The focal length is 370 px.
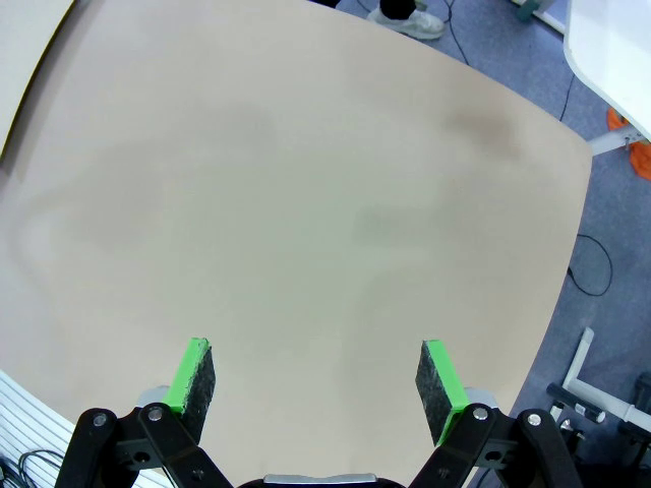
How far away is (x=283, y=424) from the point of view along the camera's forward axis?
0.37 metres

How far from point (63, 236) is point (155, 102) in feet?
0.62

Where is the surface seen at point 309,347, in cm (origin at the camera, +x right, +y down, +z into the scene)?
(-1.7, 9.9, 37.1)

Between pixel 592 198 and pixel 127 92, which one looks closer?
pixel 127 92

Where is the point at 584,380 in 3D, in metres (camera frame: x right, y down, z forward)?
(1.200, 0.602, 1.341)

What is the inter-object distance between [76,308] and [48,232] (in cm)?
10.1

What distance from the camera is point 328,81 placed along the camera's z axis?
0.37 m

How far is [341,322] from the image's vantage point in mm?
372

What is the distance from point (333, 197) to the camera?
37.2cm

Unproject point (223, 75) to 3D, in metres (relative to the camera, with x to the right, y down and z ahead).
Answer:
(-0.115, -0.196, 0.368)

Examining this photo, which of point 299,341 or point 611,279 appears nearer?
point 299,341

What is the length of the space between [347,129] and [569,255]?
306 millimetres

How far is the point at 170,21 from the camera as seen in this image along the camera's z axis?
1.188 feet

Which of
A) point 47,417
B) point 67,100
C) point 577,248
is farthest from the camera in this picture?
point 577,248

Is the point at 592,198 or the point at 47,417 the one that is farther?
the point at 592,198

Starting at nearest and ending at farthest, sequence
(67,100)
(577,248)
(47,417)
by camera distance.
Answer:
(67,100) → (47,417) → (577,248)

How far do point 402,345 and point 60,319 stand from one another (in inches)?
15.79

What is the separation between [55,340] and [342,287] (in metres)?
0.36

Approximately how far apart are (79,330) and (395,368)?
1.197 feet

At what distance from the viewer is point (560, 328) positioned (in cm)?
134.2

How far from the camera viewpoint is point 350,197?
373 millimetres

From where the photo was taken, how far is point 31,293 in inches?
14.03

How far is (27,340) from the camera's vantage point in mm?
358
